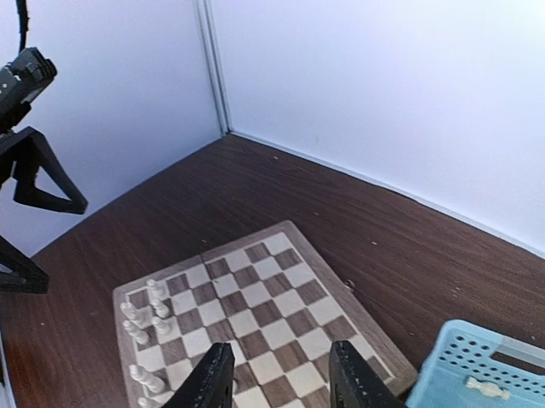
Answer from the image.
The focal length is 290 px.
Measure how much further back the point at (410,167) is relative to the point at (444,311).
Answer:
18.0 cm
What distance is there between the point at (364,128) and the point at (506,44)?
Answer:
30.3 cm
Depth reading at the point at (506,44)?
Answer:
26.7 cm
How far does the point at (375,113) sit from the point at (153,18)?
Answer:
53.0 cm
